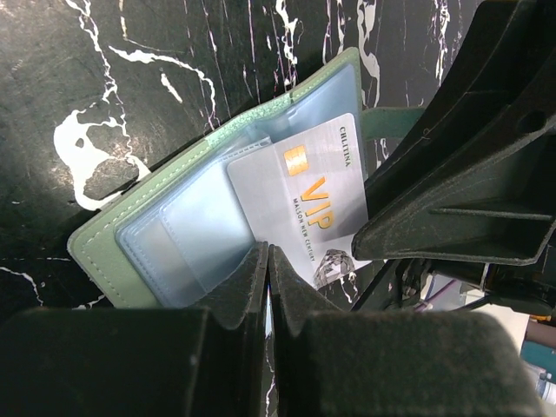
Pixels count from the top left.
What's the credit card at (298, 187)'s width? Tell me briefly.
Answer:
About 53 millimetres.
